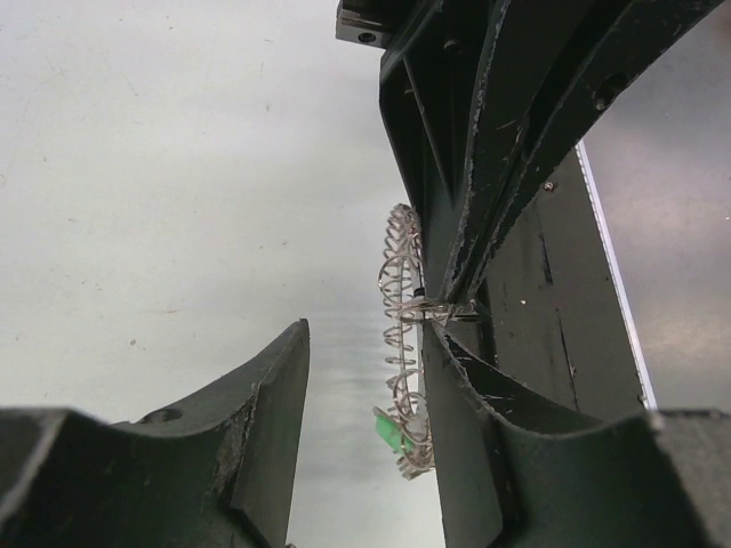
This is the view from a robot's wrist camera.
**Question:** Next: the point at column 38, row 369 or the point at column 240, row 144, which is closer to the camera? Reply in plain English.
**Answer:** The point at column 38, row 369 sits closer.

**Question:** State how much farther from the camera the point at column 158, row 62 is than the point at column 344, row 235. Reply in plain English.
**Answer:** I'd say 7.4 cm.

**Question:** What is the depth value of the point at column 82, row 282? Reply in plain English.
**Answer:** 36.6 cm.

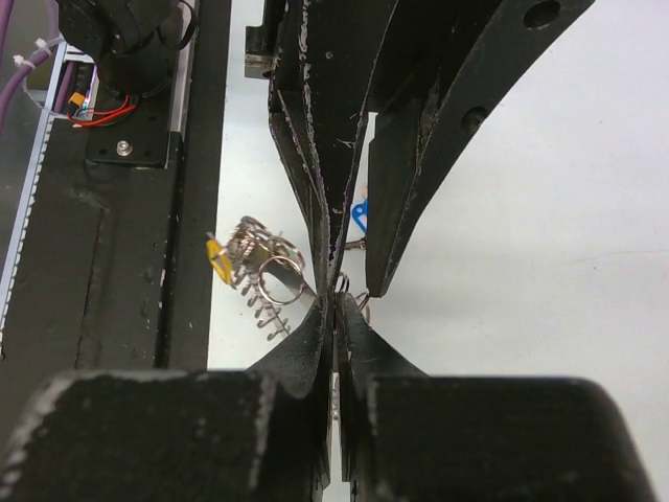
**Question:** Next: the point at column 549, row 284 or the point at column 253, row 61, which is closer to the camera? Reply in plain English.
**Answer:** The point at column 253, row 61 sits closer.

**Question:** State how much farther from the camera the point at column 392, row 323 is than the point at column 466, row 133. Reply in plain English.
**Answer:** I'd say 26.6 cm.

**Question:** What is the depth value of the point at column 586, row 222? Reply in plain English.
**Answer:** 46.1 cm.

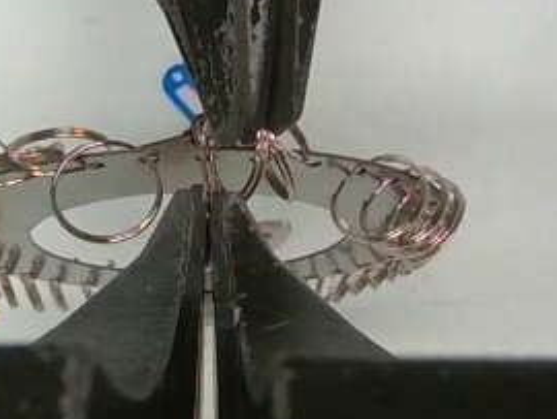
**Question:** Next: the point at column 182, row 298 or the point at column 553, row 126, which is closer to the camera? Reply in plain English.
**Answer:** The point at column 182, row 298 sits closer.

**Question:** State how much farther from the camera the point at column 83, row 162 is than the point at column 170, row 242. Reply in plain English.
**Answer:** I'd say 5.4 cm.

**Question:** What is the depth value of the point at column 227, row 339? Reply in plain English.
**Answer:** 8.5 cm.

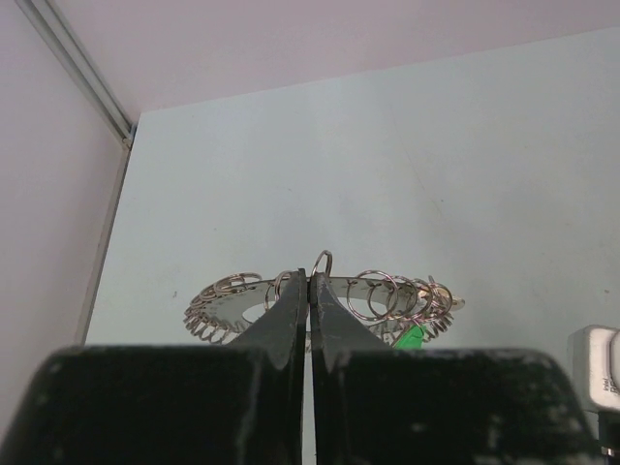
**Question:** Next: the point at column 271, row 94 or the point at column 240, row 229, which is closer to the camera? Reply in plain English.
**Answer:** The point at column 240, row 229 sits closer.

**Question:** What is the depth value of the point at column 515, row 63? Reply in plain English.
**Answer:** 60.7 cm.

